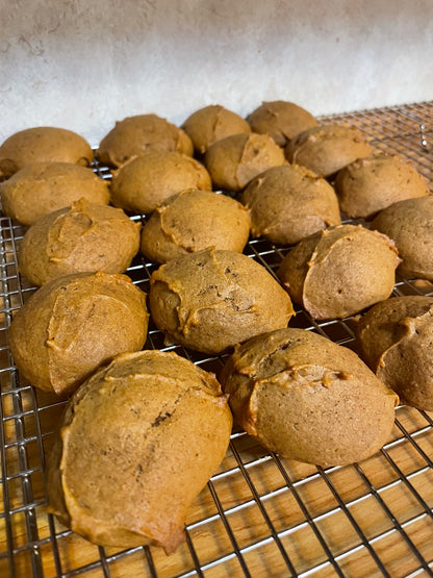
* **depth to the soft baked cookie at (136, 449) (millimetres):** 234
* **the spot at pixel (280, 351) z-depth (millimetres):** 267
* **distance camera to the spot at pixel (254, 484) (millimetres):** 266
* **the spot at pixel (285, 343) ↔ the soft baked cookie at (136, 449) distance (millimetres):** 69
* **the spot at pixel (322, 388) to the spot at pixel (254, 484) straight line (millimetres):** 45
